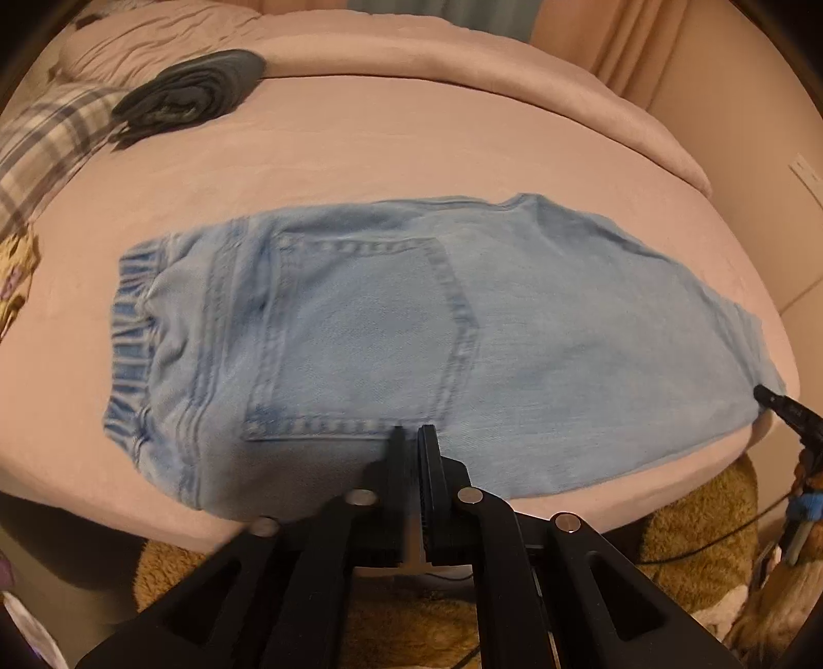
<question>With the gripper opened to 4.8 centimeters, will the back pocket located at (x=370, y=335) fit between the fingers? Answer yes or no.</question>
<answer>no</answer>
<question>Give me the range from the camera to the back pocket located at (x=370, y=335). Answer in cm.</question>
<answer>13 centimeters</answer>
